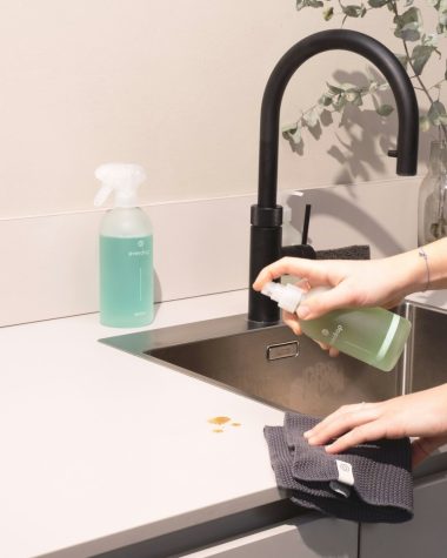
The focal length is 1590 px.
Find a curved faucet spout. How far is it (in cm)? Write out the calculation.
Pixel: (269, 142)
Opposite edges: (248, 318), (373, 39)
Size in pixels = sqrt((373 - 248)^2 + (318 - 39)^2) = 306 px
True size ≈ 43.4 cm
Depth = focal length * true size / size in pixels = 1590 * 43.4 / 306 = 225.5 cm
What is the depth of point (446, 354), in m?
2.381
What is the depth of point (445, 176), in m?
2.544
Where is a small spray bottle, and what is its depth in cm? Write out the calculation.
Pixel: (125, 249)
Opposite edges: (120, 163), (128, 327)
Size in pixels = sqrt((128 - 120)^2 + (327 - 163)^2) = 164 px
True size ≈ 23.0 cm
Depth = focal length * true size / size in pixels = 1590 * 23.0 / 164 = 223.0 cm
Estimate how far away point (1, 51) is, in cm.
217.7
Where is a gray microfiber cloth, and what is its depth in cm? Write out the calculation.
Pixel: (338, 486)
Opposite edges: (268, 449), (412, 497)
Size in pixels = sqrt((412 - 268)^2 + (497 - 449)^2) = 152 px
True size ≈ 16.6 cm
Depth = focal length * true size / size in pixels = 1590 * 16.6 / 152 = 173.6 cm
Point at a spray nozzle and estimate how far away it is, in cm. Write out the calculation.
Pixel: (119, 183)
Opposite edges: (94, 199), (145, 173)
Size in pixels = sqrt((145 - 94)^2 + (199 - 173)^2) = 57 px
True size ≈ 7.9 cm
Depth = focal length * true size / size in pixels = 1590 * 7.9 / 57 = 220.4 cm
